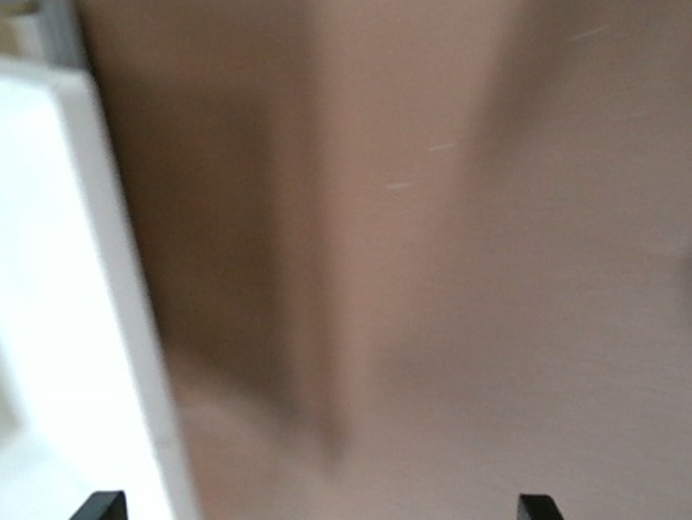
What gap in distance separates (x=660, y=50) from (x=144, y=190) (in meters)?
0.283

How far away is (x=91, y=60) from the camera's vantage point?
1.186 ft

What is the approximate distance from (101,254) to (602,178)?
17.3 centimetres

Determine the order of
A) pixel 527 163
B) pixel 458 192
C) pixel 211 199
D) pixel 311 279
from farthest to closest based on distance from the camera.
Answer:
pixel 211 199, pixel 311 279, pixel 458 192, pixel 527 163

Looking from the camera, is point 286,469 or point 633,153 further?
point 286,469

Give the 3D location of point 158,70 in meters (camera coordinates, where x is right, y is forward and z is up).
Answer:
(-0.089, 0.319, 0.089)

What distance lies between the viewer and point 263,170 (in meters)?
0.287

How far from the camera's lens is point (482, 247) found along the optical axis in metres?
0.217

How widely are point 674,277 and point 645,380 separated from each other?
0.035 metres

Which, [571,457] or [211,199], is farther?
[211,199]

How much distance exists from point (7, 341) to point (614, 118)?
420 millimetres

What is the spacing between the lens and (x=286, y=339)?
1.058 feet

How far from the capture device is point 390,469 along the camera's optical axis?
29.8 cm

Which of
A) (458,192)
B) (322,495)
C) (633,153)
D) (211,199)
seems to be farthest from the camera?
(322,495)

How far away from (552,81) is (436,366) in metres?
0.118

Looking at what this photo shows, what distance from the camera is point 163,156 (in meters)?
0.344

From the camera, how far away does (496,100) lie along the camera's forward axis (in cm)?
19.5

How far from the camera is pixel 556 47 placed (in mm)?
176

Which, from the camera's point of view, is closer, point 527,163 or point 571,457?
point 527,163

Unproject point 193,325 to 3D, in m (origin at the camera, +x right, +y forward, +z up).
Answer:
(-0.088, 0.387, -0.038)

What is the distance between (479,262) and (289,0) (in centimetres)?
11.6

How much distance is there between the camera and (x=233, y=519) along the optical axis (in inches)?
17.88

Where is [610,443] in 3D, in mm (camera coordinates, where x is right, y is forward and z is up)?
(85, 207, -59)
